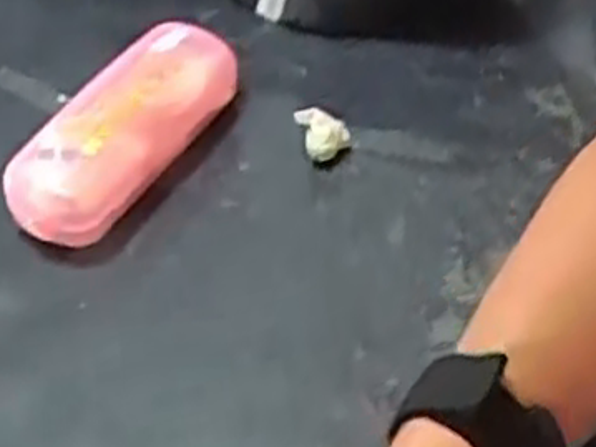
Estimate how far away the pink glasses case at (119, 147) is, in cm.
53.1
